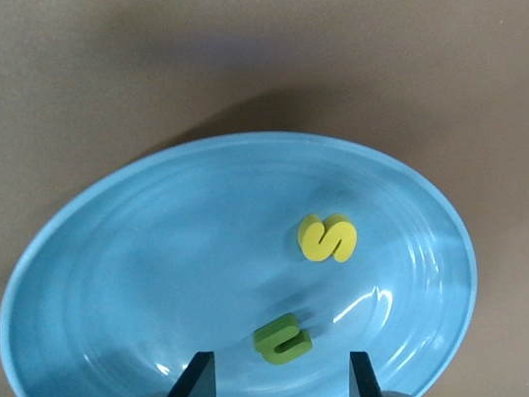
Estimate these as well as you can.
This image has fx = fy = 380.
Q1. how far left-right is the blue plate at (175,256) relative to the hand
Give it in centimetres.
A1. left: 4.3

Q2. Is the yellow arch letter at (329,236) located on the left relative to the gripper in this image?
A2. nope

